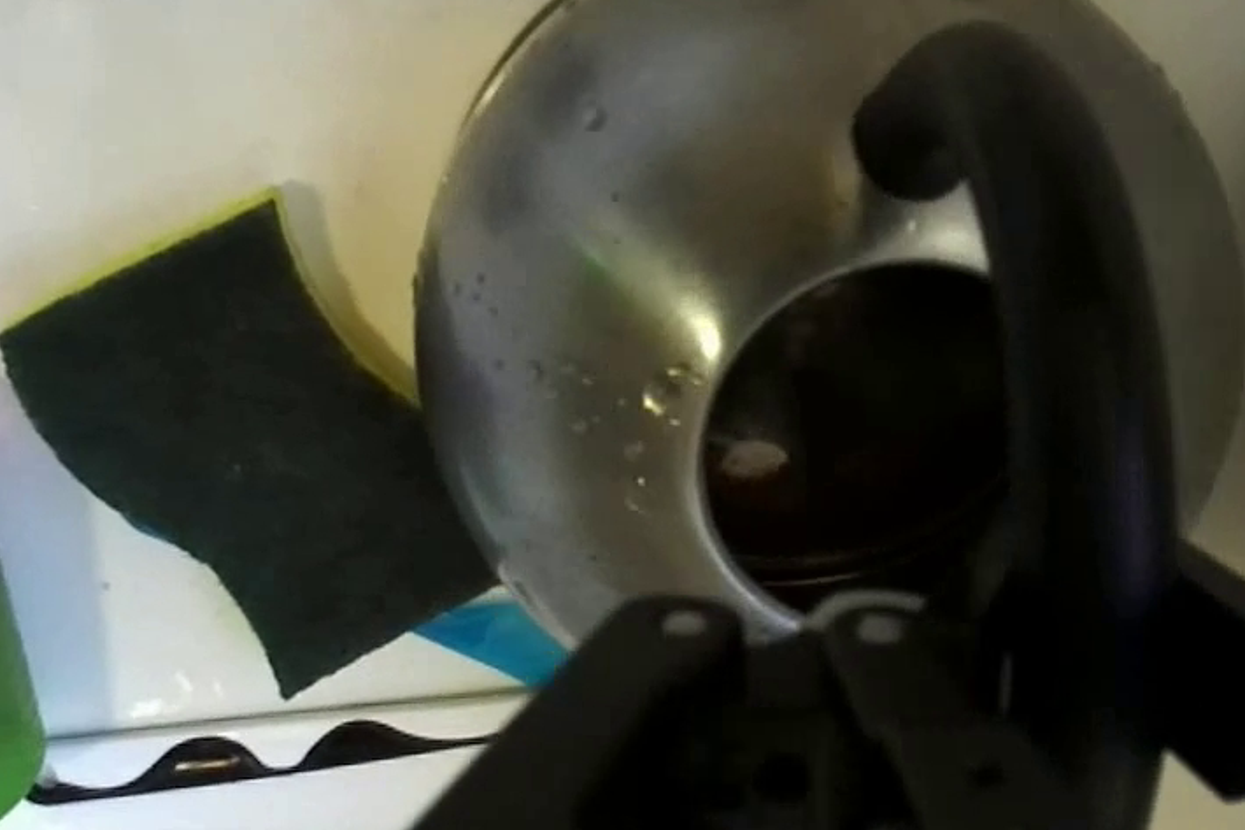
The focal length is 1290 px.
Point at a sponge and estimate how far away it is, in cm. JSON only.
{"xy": [211, 411], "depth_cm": 31.2}
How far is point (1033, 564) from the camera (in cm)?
13.4
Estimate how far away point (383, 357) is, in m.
0.340
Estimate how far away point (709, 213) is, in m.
0.230
